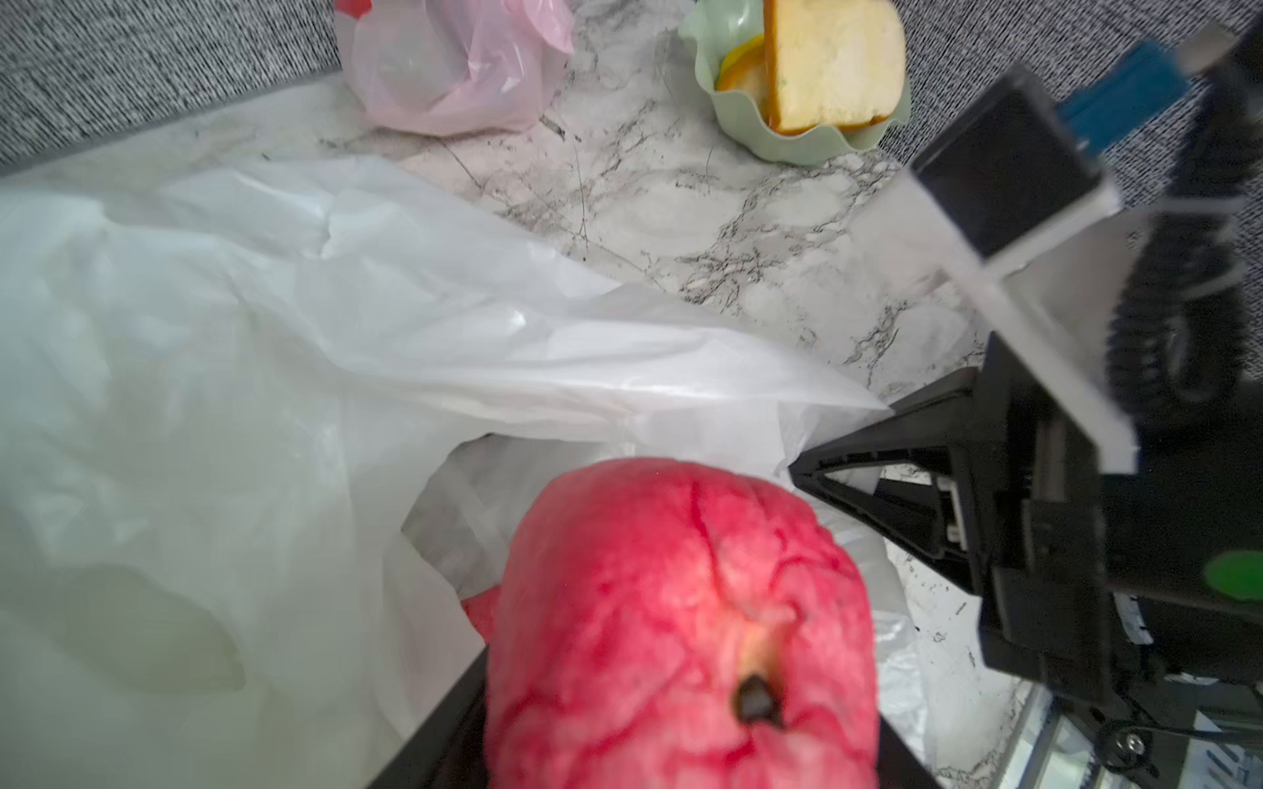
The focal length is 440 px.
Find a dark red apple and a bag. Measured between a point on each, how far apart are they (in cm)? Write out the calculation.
Dark red apple: pixel (677, 626), depth ≈ 6.2 cm
Bag: pixel (449, 67), depth ≈ 31.7 cm
Difference across the image ≈ 29.3 cm
Depth difference = 31.7 - 6.2 = 25.5 cm
Distance = √(difference across the image² + depth difference²) = √(29.3² + 25.5²) = 38.8 cm
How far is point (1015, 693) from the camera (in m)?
0.272
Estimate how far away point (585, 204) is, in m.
0.368
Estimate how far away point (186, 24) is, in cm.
35.2
